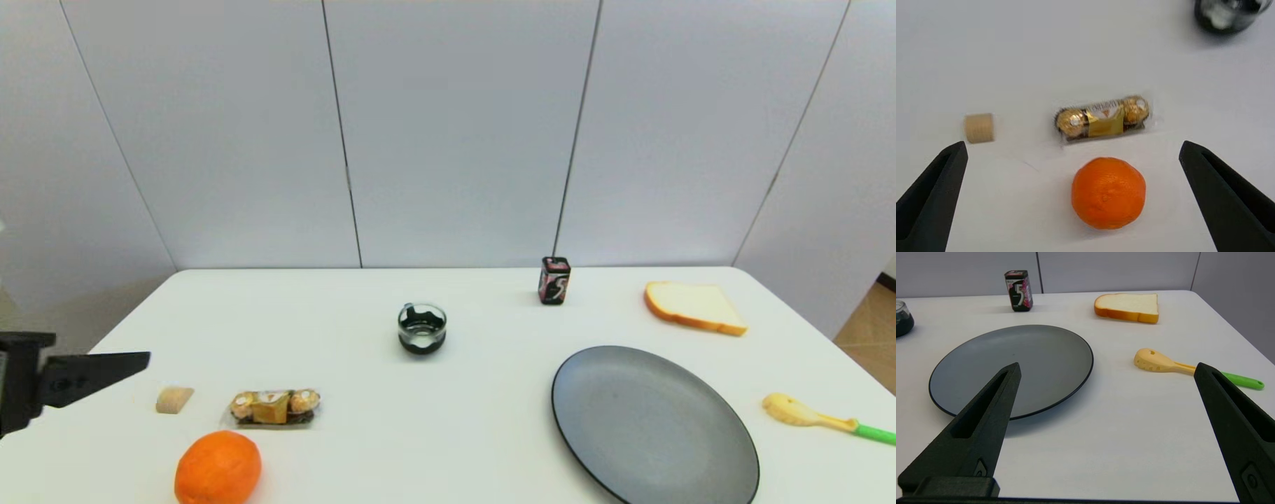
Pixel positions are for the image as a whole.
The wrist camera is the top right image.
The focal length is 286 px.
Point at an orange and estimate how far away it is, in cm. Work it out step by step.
Pixel: (1108, 193)
Edge pixels: (1071, 193), (1145, 193)
Apparent span = 1145 − 1071 = 74 px
Real span ≈ 7.1 cm
Depth = focal length × real span ÷ apparent span = 286 × 7.1 ÷ 74 = 27.4 cm
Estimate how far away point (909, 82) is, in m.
0.37
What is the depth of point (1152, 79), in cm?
36.6
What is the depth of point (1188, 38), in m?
0.38
